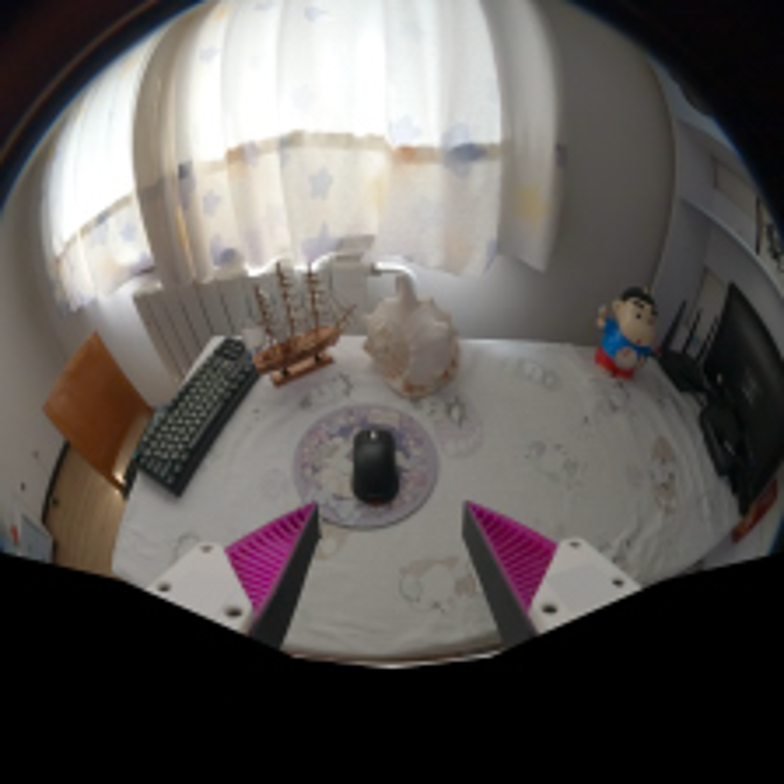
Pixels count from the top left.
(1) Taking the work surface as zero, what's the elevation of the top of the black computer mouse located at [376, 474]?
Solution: It reaches 1.4 in.
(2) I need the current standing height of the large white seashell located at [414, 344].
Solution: It's 5.8 in tall.
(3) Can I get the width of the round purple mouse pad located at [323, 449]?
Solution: Best guess: 8.5 in.
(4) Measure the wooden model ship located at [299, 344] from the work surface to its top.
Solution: Its top is 7.7 in up.
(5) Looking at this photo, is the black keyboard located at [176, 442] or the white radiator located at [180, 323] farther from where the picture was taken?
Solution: The white radiator is further away.
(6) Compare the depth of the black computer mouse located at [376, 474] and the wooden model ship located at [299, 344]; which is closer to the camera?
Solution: The black computer mouse is in front.
